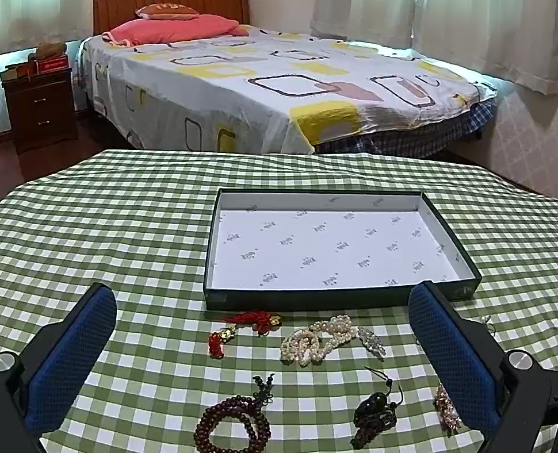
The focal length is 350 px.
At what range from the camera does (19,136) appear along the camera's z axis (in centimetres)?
171.4

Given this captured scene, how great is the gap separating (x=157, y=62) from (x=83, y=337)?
4.662 ft

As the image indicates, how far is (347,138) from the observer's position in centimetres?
86.8

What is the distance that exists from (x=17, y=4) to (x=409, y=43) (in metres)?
2.54

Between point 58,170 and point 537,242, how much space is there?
6.701 ft

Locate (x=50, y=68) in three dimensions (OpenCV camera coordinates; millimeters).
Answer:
(-1387, -924, 1658)

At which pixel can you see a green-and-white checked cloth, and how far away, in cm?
(124, 218), 50.6 cm

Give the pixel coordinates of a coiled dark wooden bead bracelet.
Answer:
(232, 433)

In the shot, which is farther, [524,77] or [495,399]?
[524,77]

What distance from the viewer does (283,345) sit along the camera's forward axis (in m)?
0.35

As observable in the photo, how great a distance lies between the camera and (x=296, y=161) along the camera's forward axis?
717mm

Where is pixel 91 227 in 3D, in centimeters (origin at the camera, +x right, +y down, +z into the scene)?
(-28.0, 0.7, 48.1)

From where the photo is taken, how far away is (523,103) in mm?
1459

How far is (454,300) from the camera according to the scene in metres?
0.41

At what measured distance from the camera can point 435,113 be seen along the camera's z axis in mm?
1186

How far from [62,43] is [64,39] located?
0.105 ft

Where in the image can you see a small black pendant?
(373, 416)

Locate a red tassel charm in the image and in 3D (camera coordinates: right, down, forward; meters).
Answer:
(261, 322), at (-0.018, 0.100, 0.362)

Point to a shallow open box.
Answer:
(339, 296)

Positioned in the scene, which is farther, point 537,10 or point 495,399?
point 537,10

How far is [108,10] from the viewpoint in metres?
1.95

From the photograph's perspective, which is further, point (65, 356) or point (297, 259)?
point (297, 259)
